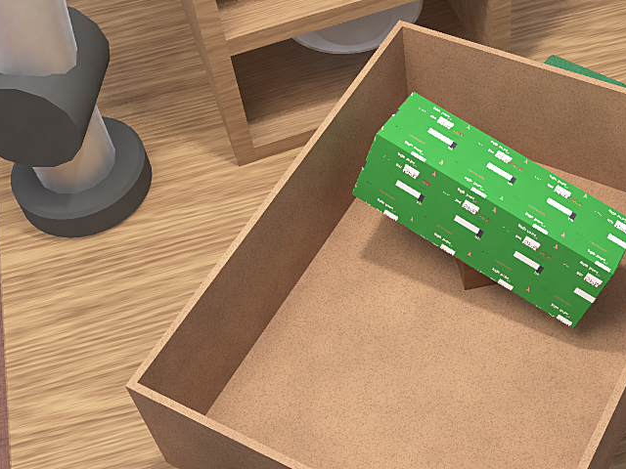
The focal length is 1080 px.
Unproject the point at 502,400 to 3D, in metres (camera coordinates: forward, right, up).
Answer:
(0.831, 0.146, -0.128)

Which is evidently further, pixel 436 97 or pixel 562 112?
pixel 436 97

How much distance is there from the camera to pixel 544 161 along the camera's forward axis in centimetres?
96.3

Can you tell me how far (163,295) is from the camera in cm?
93.7

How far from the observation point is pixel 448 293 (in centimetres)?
89.6

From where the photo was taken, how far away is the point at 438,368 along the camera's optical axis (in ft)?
2.804

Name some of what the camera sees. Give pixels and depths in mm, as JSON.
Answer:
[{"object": "box", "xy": [494, 209], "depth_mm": 804}]

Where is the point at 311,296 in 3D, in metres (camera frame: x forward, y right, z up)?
(0.913, -0.001, -0.052)

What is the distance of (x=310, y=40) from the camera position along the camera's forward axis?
1062 mm

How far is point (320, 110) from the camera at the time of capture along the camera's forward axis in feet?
3.352

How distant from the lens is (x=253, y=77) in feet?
3.479

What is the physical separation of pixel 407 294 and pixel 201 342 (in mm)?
188

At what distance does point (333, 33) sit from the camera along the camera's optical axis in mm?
1078

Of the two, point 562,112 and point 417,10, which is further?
point 417,10

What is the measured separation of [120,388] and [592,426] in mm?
374

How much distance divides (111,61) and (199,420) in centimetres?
52.4

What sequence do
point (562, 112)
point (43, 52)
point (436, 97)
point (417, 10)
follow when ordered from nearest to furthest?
point (43, 52)
point (562, 112)
point (436, 97)
point (417, 10)

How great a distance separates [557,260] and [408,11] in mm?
369
